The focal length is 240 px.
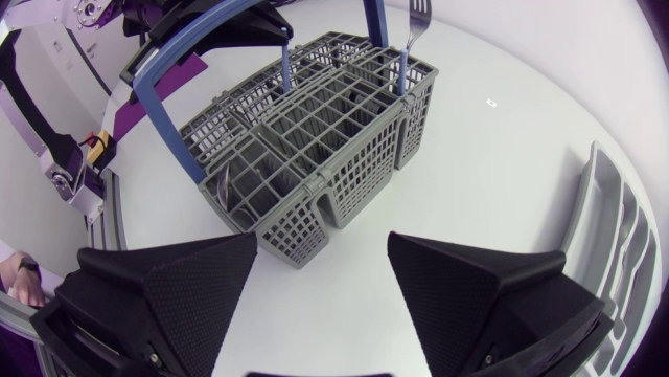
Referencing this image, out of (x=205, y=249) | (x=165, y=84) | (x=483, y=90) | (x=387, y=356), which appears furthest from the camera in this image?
(x=165, y=84)

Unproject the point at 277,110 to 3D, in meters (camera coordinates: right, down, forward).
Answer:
(-0.038, -0.053, 0.184)

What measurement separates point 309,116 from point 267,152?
43 millimetres

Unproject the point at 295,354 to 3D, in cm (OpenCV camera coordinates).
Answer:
(-2.9, 17.4, 18.4)

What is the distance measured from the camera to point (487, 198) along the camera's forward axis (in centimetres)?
23.5

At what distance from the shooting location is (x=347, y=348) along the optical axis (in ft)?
0.597

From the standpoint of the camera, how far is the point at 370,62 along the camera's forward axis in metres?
0.206

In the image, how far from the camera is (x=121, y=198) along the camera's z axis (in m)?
0.338

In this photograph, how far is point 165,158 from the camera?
1.199 ft

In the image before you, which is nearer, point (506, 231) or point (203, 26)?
point (203, 26)

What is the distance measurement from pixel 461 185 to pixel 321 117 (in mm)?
189

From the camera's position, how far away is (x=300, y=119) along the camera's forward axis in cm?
19.0

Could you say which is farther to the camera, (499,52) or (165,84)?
(165,84)

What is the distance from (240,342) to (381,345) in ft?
0.470

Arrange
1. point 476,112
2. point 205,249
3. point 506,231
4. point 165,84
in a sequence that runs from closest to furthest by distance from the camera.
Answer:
point 205,249 → point 506,231 → point 476,112 → point 165,84

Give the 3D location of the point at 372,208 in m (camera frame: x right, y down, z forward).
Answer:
(0.052, 0.036, 0.257)

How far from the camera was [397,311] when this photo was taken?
0.194 meters

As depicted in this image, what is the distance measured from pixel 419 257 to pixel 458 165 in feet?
0.770

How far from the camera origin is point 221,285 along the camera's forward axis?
69 mm

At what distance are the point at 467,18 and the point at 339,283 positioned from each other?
67.1 cm

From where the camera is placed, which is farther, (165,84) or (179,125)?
(165,84)

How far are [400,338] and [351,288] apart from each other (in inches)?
2.85

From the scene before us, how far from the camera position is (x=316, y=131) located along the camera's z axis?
0.182 metres
